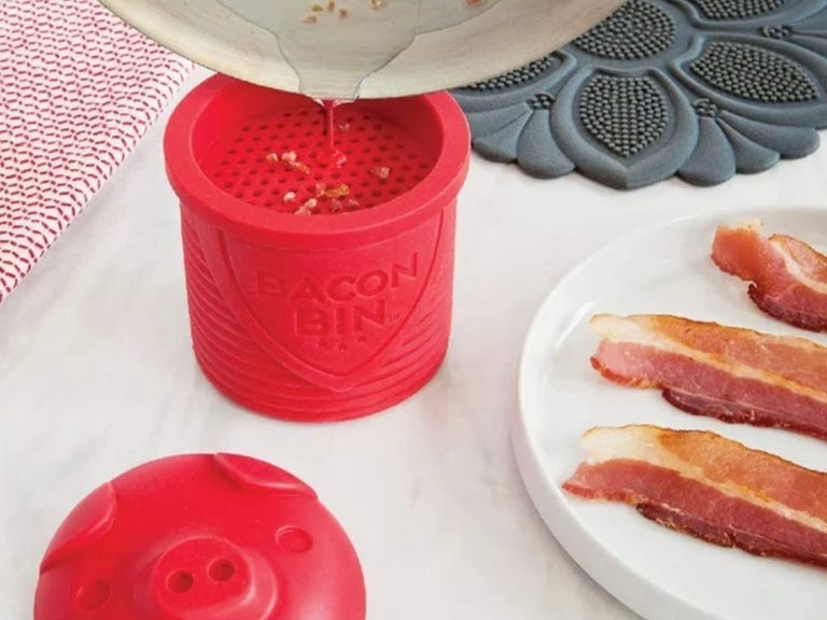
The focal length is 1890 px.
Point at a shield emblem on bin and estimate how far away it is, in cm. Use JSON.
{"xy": [324, 299], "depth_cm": 63.0}
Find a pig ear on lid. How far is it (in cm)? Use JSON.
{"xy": [261, 476], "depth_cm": 59.3}
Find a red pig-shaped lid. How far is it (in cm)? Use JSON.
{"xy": [202, 548], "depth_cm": 56.3}
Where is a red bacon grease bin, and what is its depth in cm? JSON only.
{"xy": [317, 243], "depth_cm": 61.0}
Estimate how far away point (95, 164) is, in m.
0.746
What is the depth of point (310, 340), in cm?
64.2
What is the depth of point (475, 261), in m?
0.741
